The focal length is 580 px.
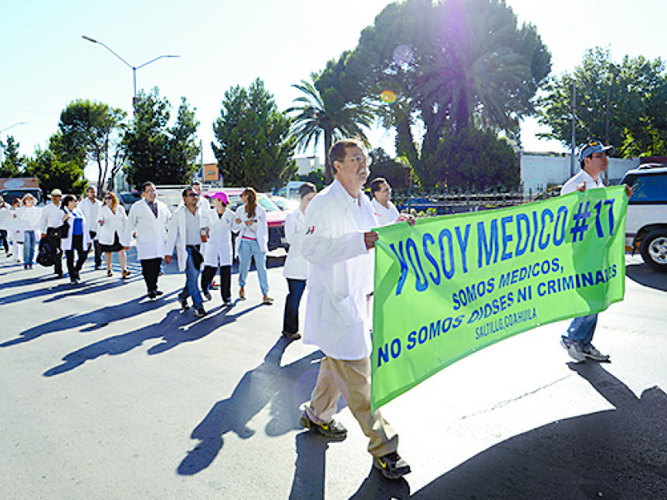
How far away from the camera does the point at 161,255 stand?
911 centimetres

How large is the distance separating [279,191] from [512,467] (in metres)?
42.9

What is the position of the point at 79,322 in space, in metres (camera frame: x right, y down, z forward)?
(-3.29, 0.94, 7.32)

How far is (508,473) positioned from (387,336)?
40.4 inches

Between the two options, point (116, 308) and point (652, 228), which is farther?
point (652, 228)

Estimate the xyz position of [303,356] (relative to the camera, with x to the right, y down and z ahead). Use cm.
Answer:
(-29, 104, 562)

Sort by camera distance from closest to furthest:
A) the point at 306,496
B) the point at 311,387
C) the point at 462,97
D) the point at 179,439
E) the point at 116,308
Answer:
the point at 306,496
the point at 179,439
the point at 311,387
the point at 116,308
the point at 462,97

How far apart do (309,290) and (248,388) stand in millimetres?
1667

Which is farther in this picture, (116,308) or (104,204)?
(104,204)

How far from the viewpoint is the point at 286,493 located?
305 cm

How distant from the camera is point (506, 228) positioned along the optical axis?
157 inches

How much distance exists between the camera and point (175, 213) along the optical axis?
320 inches

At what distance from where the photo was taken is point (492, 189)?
25749mm

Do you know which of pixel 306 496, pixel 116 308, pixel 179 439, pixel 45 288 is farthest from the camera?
pixel 45 288

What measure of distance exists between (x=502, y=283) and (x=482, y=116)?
3170cm

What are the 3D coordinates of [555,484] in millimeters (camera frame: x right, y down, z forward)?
(1167, 1236, 3118)

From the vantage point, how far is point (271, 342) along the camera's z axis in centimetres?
620

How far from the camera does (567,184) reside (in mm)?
5253

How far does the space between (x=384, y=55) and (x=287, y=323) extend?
3140cm

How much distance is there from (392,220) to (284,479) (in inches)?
143

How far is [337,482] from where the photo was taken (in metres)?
3.17

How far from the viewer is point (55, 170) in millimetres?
42702

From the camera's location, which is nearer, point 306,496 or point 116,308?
point 306,496
